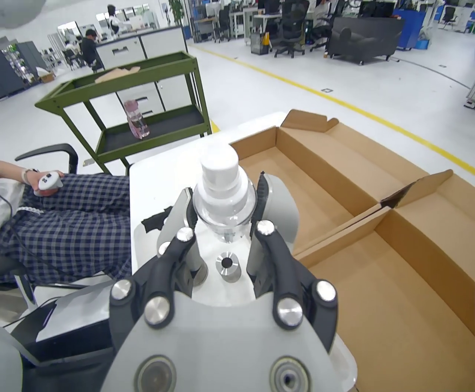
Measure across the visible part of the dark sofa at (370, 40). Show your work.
Actual size ≈ 94.2 cm
Opposite edges: (328, 39), (398, 42)
Apparent size = √((398 − 328)² + (42 − 39)²) = 70 px
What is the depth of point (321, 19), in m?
2.808
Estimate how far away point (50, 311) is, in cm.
51.9
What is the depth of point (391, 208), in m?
0.277
